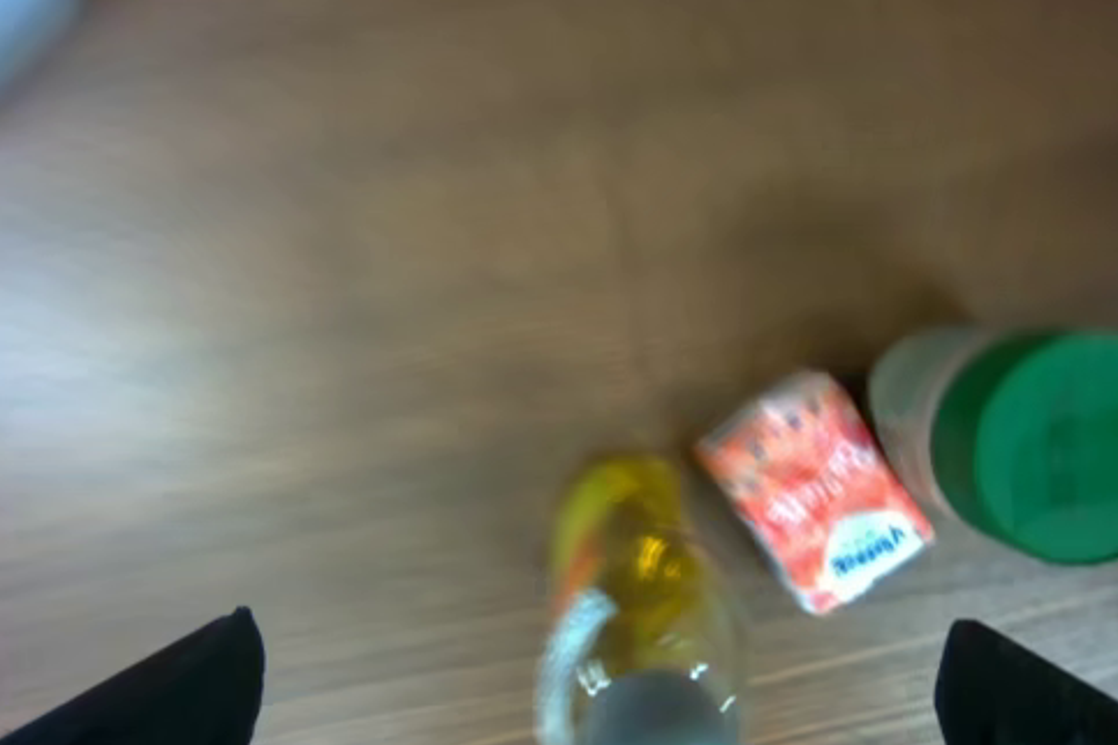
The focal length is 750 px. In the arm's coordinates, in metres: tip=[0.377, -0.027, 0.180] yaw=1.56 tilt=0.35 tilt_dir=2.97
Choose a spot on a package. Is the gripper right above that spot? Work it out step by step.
Package: at (795, 461)
Where the gripper would land: (571, 432)
Gap right in the picture ≈ 0.077 m
Gap up in the picture ≈ -0.006 m
Picture right, in the arm's axes = (cos(yaw), sin(yaw)) = (cos(1.56), sin(1.56)) = (0.011, 1.000)
Picture up, in the arm's axes = (-sin(yaw), cos(yaw)) = (-1.000, 0.011)
Move = gap right × picture right + gap up × picture up = 0.077 × (0.011, 1.000) + (-0.006) × (-1.000, 0.011) = (0.007, 0.077) m
Target = tip + move = (0.377, -0.027) + (0.007, 0.077) = (0.384, 0.050) m
Distance to move = √(0.007² + 0.077²) = 0.077 m
Lined up (within 0.02 m)? 0.077 ≥ 0.02, so no
